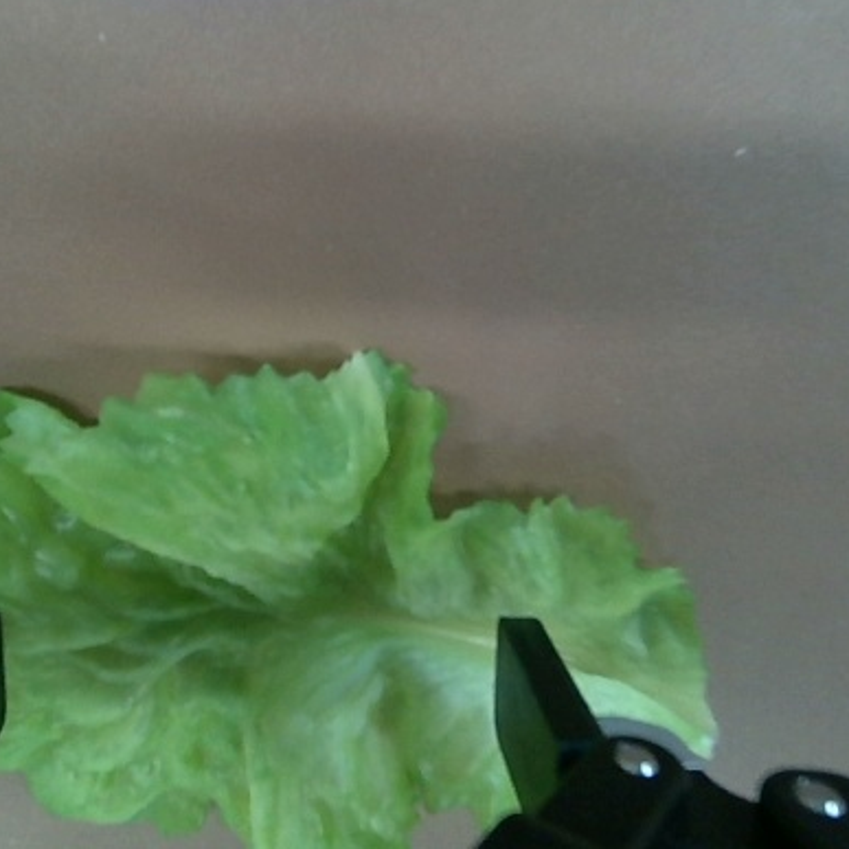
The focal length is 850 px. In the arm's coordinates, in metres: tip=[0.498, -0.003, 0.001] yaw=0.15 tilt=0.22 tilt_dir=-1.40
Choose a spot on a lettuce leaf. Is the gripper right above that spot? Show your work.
Lettuce leaf: pixel (231, 586)
Spot straight below the gripper: (256, 635)
Offset right in the image ≈ -0.004 m
Offset up in the image ≈ 0.014 m
Image right, in the arm's axes = (cos(yaw), sin(yaw)) = (cos(0.15), sin(0.15)) = (0.989, 0.149)
Image up, in the arm's axes = (-sin(yaw), cos(yaw)) = (-0.149, 0.989)
Move = offset right × image right + offset up × image up = -0.004 × (0.989, 0.149) + 0.014 × (-0.149, 0.989) = (-0.006, 0.013) m
New position = tip + move = (0.498, -0.003) + (-0.006, 0.013) = (0.492, 0.010) m
Distance to move = √((-0.006)² + 0.013²) = 0.014 m
Lined up (within 0.02 m)? 0.014 < 0.02, so yes
